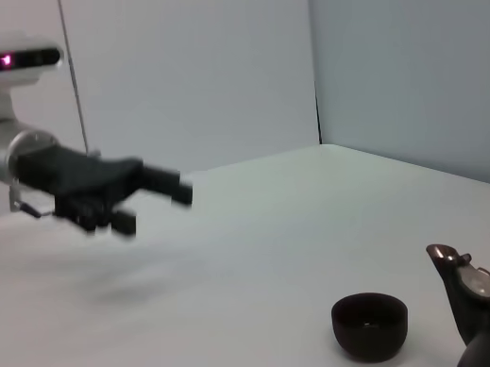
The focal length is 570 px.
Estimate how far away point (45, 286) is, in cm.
55.4
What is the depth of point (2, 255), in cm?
64.9
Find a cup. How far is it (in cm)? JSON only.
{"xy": [369, 325], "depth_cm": 39.7}
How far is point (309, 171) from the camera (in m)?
0.868
